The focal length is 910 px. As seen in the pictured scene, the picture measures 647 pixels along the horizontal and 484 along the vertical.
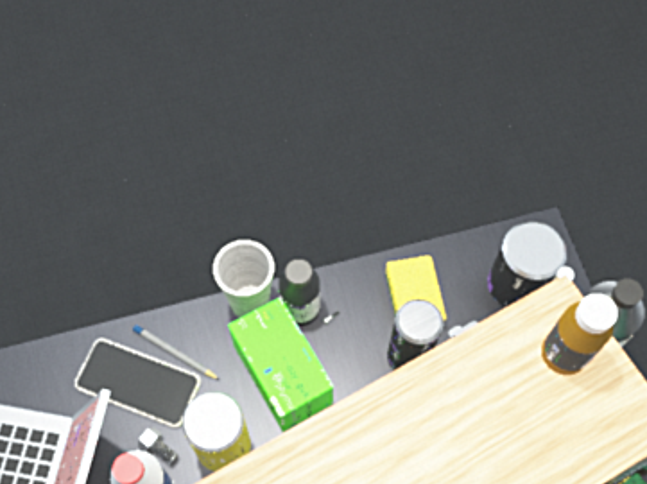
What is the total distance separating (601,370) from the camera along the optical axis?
84.6cm

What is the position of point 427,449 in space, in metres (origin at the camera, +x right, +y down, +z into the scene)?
(0.094, 0.187, 0.813)

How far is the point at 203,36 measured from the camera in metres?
2.307

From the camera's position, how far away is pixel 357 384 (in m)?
1.100

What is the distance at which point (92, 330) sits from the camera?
3.696 ft

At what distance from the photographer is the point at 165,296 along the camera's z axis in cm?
200.7

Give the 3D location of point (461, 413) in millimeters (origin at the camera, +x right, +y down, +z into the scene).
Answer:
(126, 157, 827)

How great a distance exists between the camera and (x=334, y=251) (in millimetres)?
2057

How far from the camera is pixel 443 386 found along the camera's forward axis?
0.838 meters

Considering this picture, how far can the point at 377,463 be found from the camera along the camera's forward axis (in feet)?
2.648

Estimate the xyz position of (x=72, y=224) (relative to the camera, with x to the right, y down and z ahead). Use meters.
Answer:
(-0.579, -0.039, 2.081)

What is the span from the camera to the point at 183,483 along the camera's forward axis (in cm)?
104.8
